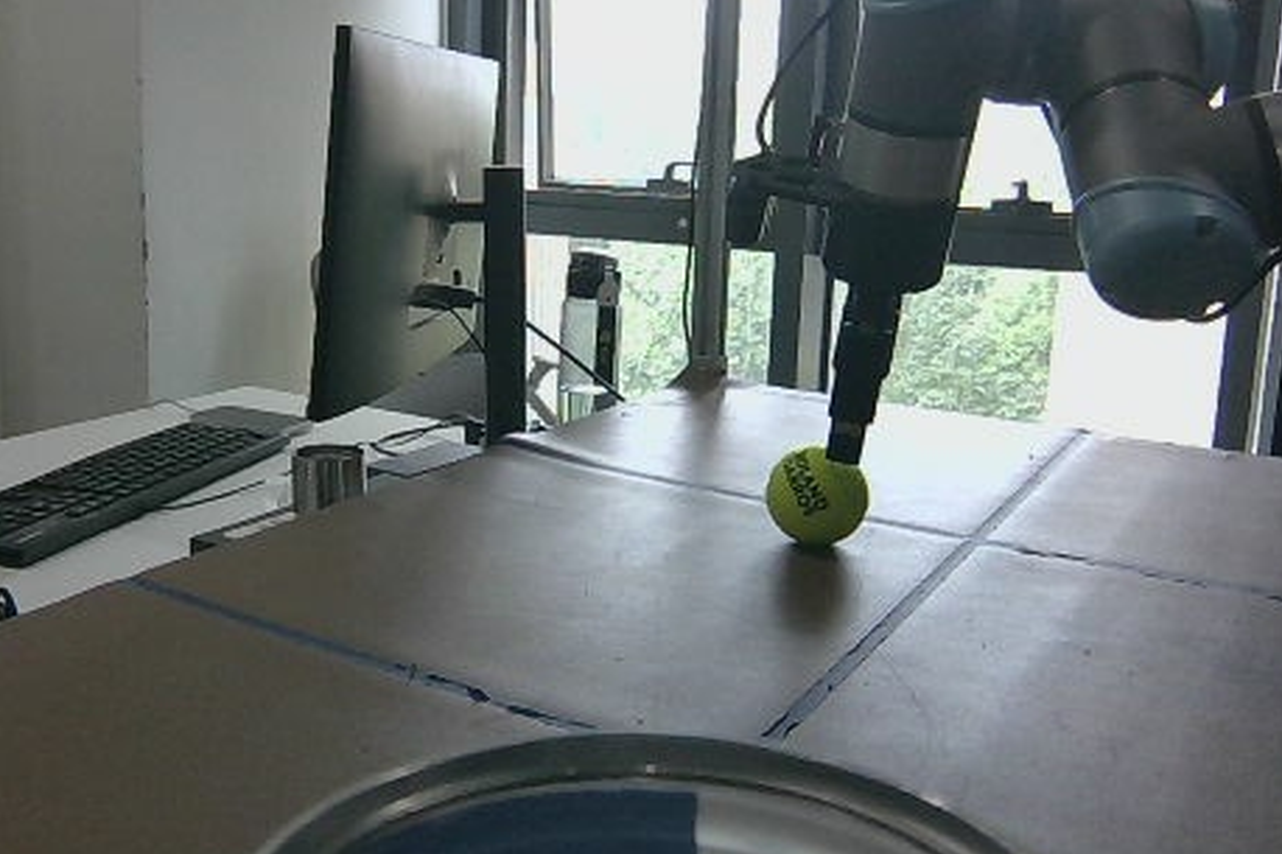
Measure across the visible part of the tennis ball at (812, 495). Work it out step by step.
Actual span ~ 6.5 cm
Edge pixels: (770, 475), (861, 520)
Span in pixels = sqrt((861 - 770)**2 + (520 - 475)**2) = 102 px
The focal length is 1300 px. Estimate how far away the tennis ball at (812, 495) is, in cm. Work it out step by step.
Distance = focal length * actual span / span in pixels = 1300 * 6.5 / 102 = 82.8 cm
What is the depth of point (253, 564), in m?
0.82
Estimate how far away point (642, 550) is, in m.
0.87
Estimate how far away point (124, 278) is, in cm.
245.0
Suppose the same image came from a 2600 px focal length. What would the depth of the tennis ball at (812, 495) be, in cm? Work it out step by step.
Distance = focal length * actual span / span in pixels = 2600 * 6.5 / 102 = 165.7 cm
